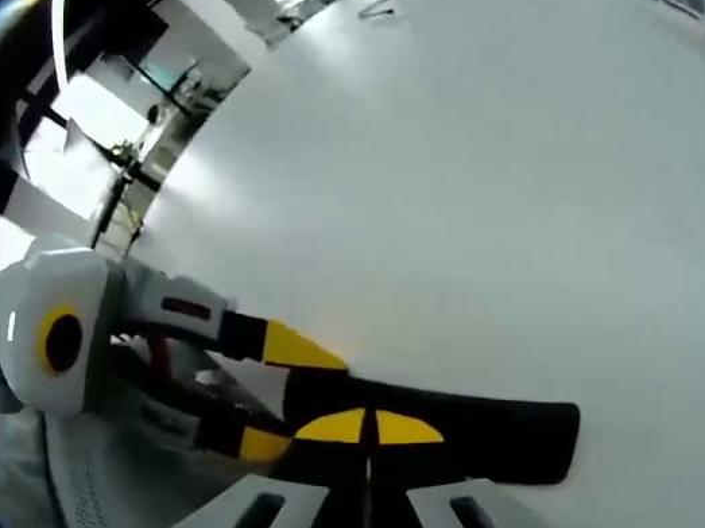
depth to the remote control seen at <506, 438> (cm): 8.8
sensor-to-point at <574, 398> distance (cm): 8.8
the point at <301, 237> observed depth (cm): 21.5
straight-line distance the remote control seen at <506, 438> to the point at <457, 84> (cm): 26.3
